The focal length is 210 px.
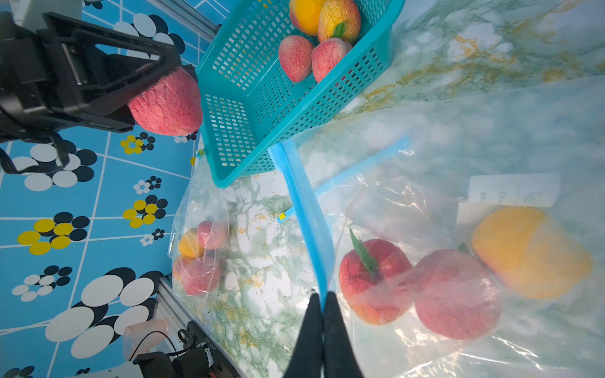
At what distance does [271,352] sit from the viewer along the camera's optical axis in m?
0.372

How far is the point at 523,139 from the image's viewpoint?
22.1 cm

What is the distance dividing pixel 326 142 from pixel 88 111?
0.276 metres

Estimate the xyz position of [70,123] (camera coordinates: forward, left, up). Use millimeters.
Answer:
(188, 218, 51)

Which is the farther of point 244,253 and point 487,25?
point 244,253

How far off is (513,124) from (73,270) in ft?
2.851

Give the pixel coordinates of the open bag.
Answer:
(425, 203)

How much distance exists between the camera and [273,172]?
418 millimetres

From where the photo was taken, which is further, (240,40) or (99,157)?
(99,157)

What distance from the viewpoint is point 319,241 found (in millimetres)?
99

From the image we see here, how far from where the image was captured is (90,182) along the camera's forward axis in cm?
49.9

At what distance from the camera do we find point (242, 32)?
41.0 centimetres

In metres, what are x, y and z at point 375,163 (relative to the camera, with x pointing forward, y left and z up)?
(0.305, -0.088, 0.029)

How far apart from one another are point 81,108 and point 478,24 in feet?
1.353

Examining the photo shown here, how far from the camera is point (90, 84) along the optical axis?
16.8 cm

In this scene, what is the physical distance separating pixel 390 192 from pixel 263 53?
1.239ft

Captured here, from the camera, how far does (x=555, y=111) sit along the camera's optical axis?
211 millimetres

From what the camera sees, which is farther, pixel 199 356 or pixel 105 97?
pixel 199 356
